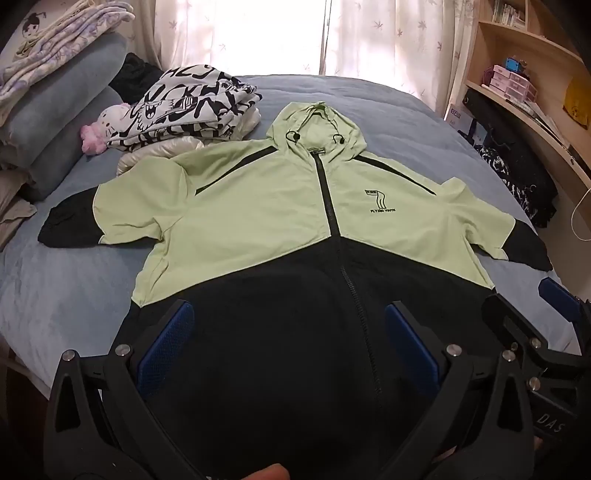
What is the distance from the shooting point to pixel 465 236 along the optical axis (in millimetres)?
293

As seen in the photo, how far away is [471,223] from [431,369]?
1.231 ft

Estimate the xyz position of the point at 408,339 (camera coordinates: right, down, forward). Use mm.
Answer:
(49, 43, 80)

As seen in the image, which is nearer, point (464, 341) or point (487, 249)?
point (464, 341)

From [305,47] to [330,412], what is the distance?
158.7 cm

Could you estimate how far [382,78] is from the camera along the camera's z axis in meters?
1.143

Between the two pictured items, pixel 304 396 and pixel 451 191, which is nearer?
pixel 304 396

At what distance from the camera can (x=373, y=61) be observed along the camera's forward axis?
3.499 ft

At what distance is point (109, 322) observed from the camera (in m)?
0.227

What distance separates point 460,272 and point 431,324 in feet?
0.377

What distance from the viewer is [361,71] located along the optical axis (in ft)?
3.735

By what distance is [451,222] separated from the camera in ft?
0.986

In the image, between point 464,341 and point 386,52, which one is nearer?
point 464,341

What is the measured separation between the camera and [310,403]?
15.0 centimetres

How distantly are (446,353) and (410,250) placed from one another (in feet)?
0.742

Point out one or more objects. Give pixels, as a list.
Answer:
- pink plush toy (100, 129)
- blue bed (55, 288)

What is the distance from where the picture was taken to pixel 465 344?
0.572 feet

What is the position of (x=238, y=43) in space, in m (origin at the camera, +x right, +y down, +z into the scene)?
(-0.333, -1.211, 1.027)
